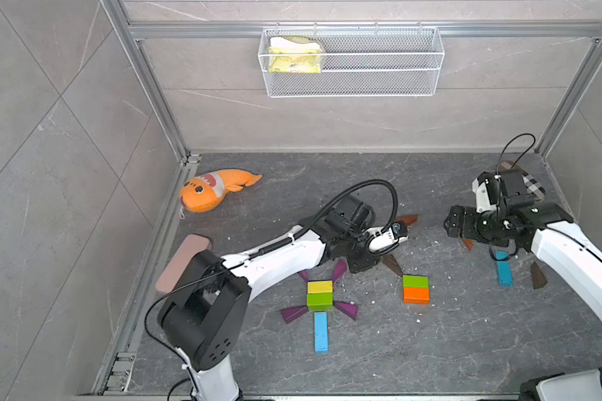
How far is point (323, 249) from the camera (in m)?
0.63
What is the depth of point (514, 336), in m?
0.86
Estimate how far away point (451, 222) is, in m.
0.78
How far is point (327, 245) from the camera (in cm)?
63.6
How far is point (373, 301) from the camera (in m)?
0.91
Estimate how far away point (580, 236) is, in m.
0.55
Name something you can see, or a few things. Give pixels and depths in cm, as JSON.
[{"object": "purple wedge block", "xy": [298, 310], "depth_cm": 87.3}, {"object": "orange rectangular block", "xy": [414, 295], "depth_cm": 89.7}]
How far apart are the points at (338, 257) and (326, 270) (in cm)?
29.2
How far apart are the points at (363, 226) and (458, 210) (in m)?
0.21
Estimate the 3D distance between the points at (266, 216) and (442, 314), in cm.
53.6
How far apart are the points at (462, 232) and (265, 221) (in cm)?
55.2
